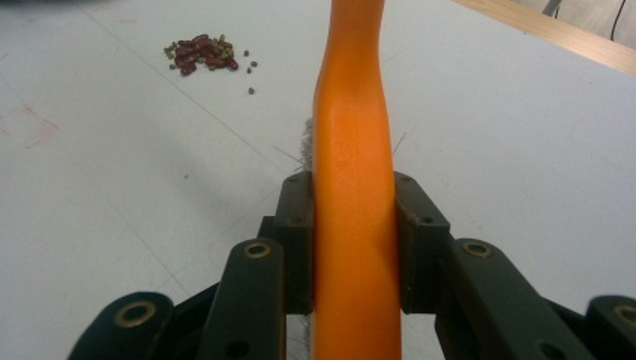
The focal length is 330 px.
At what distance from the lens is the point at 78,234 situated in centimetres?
19.2

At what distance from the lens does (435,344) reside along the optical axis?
168 mm

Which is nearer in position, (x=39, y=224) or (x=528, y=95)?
(x=39, y=224)

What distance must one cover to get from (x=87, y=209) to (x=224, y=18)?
0.222 metres

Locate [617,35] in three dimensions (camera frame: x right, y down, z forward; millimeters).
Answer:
(1395, -672, 1512)

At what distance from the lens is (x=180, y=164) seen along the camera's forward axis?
0.733 feet

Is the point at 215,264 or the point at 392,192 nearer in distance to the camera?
the point at 392,192

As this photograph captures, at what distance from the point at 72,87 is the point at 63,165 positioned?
3.18 inches

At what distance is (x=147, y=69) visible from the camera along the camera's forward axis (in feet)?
0.904

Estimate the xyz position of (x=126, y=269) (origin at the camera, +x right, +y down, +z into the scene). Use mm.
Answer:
(-107, 50, 182)

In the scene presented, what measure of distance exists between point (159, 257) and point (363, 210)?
148 millimetres

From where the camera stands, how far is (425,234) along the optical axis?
7.5cm

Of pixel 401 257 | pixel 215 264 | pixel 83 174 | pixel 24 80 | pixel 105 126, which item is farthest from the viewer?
pixel 24 80

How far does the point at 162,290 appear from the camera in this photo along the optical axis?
6.95 inches

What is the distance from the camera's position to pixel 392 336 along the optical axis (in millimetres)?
77

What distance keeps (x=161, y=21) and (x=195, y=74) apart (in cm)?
9.0

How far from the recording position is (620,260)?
0.656 feet

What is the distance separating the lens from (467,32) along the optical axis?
332mm

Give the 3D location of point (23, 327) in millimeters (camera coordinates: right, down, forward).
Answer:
(-148, 74, 163)

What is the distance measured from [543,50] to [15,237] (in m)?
0.452

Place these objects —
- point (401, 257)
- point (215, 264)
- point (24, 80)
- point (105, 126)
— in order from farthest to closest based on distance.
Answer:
point (24, 80), point (105, 126), point (215, 264), point (401, 257)

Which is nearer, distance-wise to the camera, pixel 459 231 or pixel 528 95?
pixel 459 231

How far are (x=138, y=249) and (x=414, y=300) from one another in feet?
0.553
